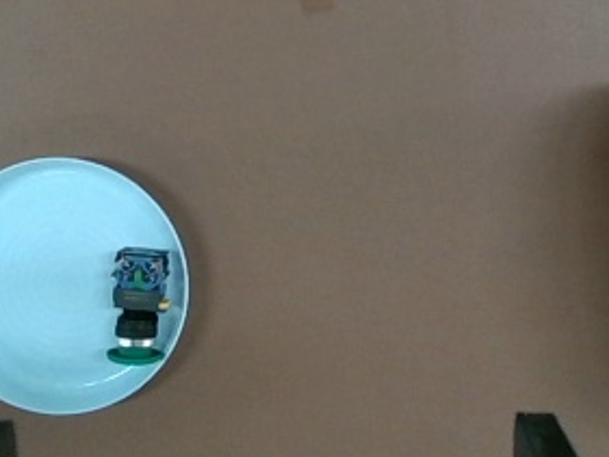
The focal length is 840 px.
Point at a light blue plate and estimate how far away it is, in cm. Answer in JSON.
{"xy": [24, 310], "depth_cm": 60.9}
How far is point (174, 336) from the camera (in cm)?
59.1
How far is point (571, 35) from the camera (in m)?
0.601
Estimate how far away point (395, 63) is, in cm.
60.3
